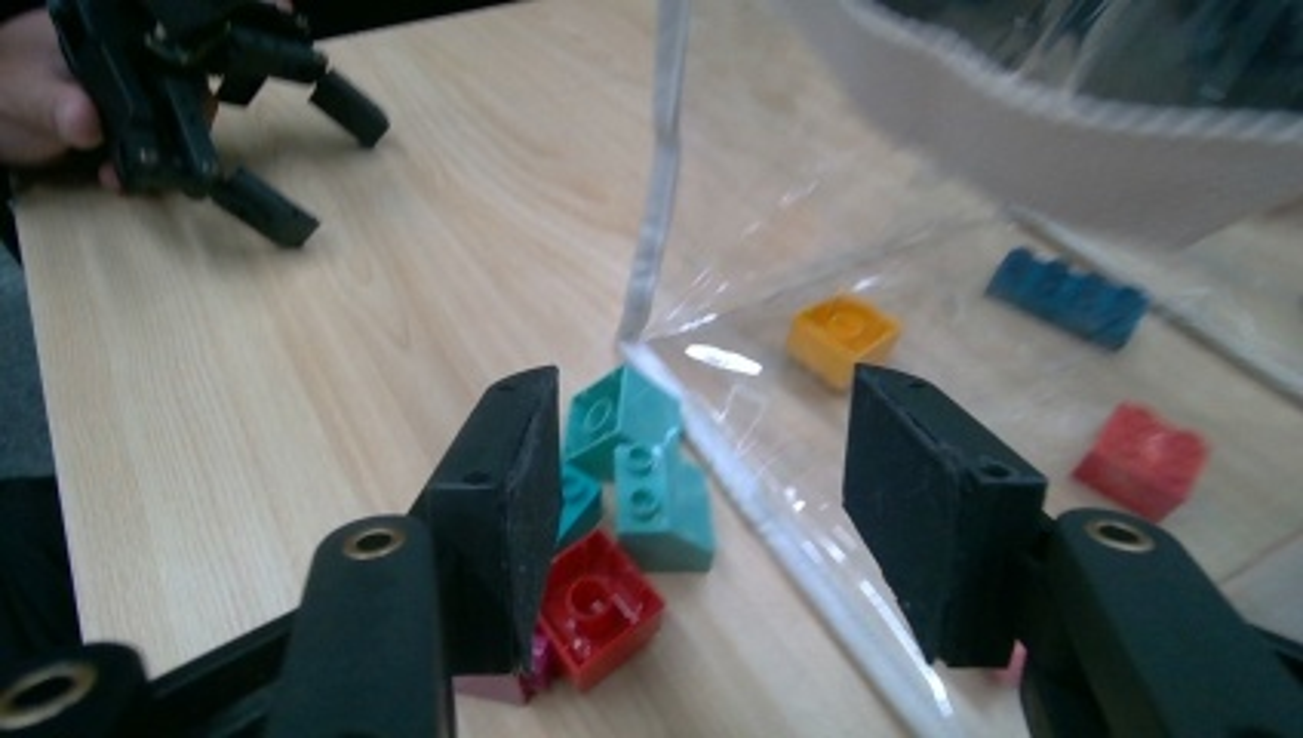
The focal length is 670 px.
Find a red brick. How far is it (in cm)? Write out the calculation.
Position in the image: (597, 604)
Endpoints: (550, 644), (637, 570)
Size in the image = sqrt((637 - 550)**2 + (644 - 570)**2) = 114 px
Physical size ~ 3.1 cm
Distance = focal length * physical size / size in the image = 670 * 3.1 / 114 = 18.2 cm
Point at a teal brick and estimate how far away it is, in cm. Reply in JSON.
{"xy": [668, 502], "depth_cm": 20.5}
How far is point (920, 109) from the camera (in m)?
0.124
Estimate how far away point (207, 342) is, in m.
0.278
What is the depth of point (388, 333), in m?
0.287
